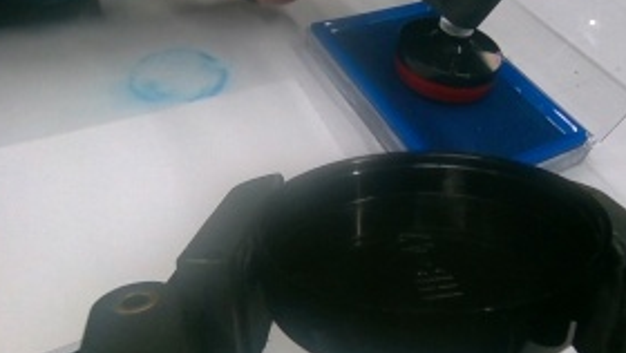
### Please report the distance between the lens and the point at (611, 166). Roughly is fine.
22 cm

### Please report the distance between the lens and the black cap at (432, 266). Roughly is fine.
10 cm

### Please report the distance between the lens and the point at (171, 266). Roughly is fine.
19 cm

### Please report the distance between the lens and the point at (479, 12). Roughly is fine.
20 cm

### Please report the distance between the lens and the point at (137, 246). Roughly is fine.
19 cm

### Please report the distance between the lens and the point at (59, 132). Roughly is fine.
23 cm

